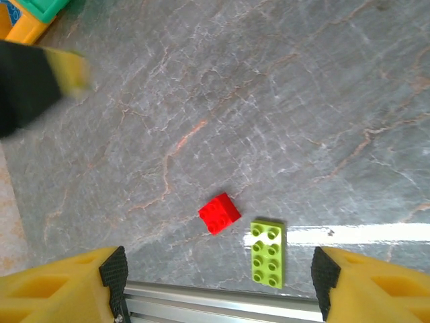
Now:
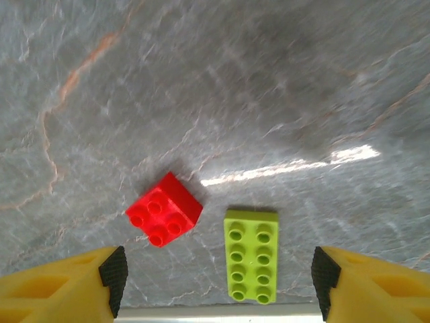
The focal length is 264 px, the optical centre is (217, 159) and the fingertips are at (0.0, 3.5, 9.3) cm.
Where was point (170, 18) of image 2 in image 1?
[231, 113]
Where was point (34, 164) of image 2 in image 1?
[157, 182]
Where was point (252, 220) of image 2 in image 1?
[267, 225]
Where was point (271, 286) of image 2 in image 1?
[278, 274]
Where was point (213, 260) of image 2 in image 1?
[245, 255]
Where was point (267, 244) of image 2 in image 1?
[274, 241]
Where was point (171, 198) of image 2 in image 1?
[222, 205]
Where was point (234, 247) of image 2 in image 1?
[255, 242]
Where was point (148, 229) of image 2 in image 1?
[207, 222]
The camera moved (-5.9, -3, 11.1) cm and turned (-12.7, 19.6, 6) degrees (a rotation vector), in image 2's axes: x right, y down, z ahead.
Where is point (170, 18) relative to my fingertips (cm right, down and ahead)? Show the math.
Same point in image 1: (231, 113)
Lens distortion: small
With the camera's turn undone = (231, 113) rotated by (12.7, -19.6, -6) degrees = (127, 49)
Disparity in x = 127 - 170 = -43 px
Pixels from centre = 127 - 217 = -90 px
Depth = (focal length · move right - pixels from centre · move ahead) / disparity = (264 · (-5.9) - (-90) · 11.1) / (-43) = (-1557.6 - (-999)) / (-43) = -558.6 / (-43) = 13.0 cm
Right of the camera = (x - centre x) · depth / focal length = (170 - 217) · 13.0 / 264 = -2.3 cm
Down from the camera = (y - centre y) · depth / focal length = (18 - 159) · 13.0 / 264 = -6.9 cm
From the fingertips = (right, down, depth) - fingertips = (-2.3, -6.9, 13.0) - (0.0, 3.5, 9.3) = (-2.3, -10.4, 3.7) cm
Between the fingers? no
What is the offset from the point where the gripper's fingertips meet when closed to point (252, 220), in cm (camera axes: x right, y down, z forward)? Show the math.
Same point in image 1: (267, 225)
Lens distortion: small
With the camera's turn undone = (267, 225) rotated by (12.7, -19.6, -6) degrees = (179, 164)
Disparity in x = 179 - 252 = -73 px
Pixels from centre = 179 - 217 = -38 px
Depth = (focal length · move right - pixels from centre · move ahead) / disparity = (264 · (-5.9) - (-38) · 11.1) / (-73) = (-1557.6 - (-421.8)) / (-73) = -1135.8 / (-73) = 15.6 cm
Right of the camera = (x - centre x) · depth / focal length = (252 - 217) · 15.6 / 264 = 2.1 cm
Down from the camera = (y - centre y) · depth / focal length = (220 - 159) · 15.6 / 264 = 3.6 cm
From the fingertips = (right, down, depth) - fingertips = (2.1, 3.6, 15.6) - (0.0, 3.5, 9.3) = (2.1, 0.1, 6.3) cm
Between the fingers? no
